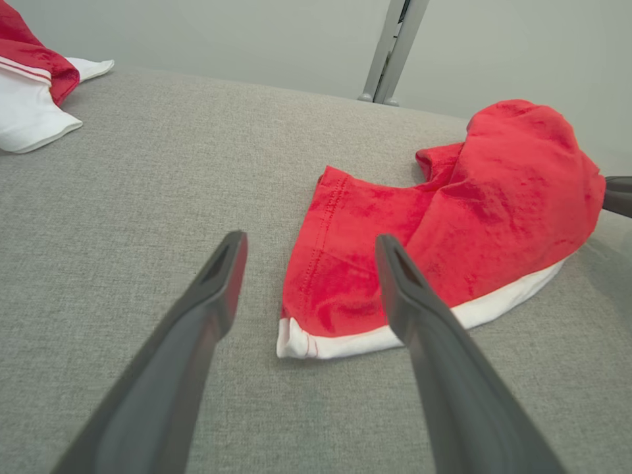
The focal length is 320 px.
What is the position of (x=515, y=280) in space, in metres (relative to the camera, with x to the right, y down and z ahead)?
(0.135, 0.030, 0.223)

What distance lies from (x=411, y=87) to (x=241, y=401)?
32.43 inches

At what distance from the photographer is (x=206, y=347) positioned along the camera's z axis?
2.87 inches

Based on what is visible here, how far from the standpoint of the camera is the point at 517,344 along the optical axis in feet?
0.66

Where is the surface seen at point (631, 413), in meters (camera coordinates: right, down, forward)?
(0.191, 0.107, 0.194)

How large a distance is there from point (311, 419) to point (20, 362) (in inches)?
5.47

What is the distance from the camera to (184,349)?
0.07 meters

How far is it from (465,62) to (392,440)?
0.84 metres

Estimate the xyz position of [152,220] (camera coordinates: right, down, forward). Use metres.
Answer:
(-0.107, -0.011, 0.203)

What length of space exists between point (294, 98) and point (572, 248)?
309mm

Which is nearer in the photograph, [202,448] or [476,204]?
[202,448]

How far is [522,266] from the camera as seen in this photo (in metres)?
0.22

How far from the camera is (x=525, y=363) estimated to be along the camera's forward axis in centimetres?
19.6

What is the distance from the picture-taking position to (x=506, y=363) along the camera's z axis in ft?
0.63

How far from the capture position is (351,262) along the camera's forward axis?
7.90 inches

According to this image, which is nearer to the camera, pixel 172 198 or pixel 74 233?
pixel 74 233

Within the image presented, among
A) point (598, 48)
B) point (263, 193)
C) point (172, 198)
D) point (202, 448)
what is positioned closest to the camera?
point (202, 448)

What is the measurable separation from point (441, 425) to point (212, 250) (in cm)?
16.5

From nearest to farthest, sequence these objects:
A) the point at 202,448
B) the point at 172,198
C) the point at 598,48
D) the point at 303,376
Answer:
the point at 202,448 → the point at 303,376 → the point at 172,198 → the point at 598,48

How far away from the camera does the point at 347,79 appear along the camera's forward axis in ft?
2.48

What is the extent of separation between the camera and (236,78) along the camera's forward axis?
71.6 cm

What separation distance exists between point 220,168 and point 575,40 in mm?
922

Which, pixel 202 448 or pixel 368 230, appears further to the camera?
pixel 368 230
